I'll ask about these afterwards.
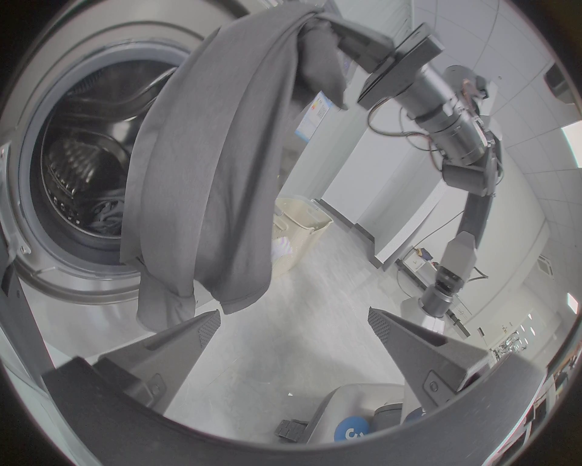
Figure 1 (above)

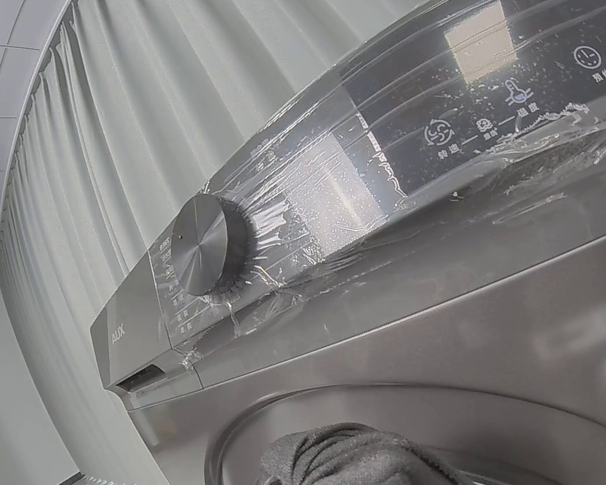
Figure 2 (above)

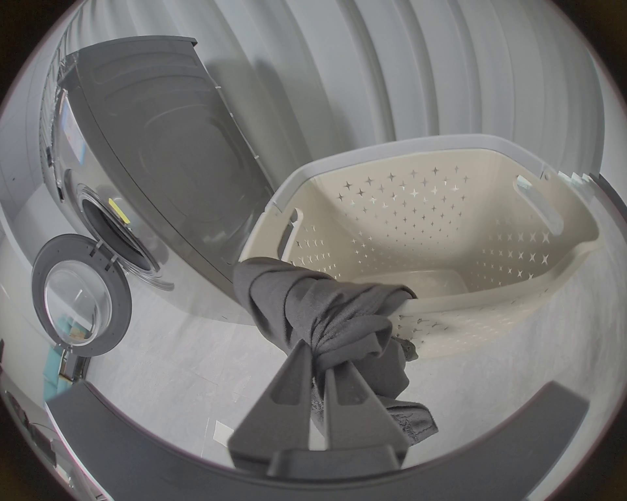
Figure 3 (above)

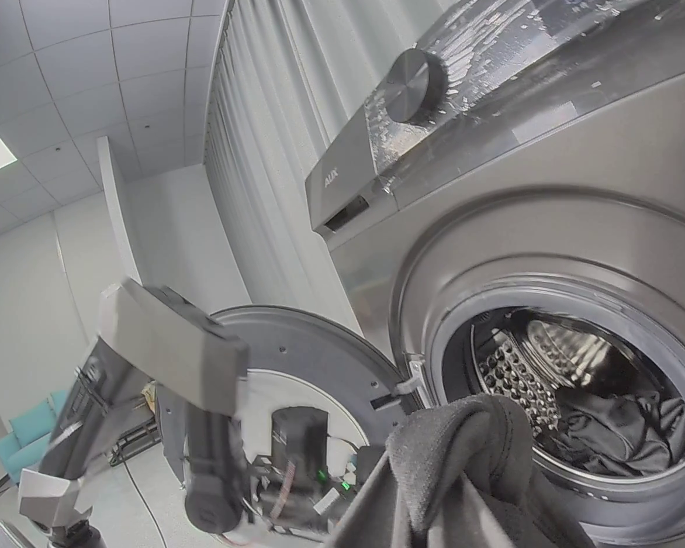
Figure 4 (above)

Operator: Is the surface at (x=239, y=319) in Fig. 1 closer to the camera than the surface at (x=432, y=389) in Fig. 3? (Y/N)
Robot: N
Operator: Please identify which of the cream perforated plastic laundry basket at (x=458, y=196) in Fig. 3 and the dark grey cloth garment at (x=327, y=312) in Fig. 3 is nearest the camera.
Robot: the dark grey cloth garment
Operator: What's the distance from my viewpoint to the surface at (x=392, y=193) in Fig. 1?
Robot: approx. 2.139 m
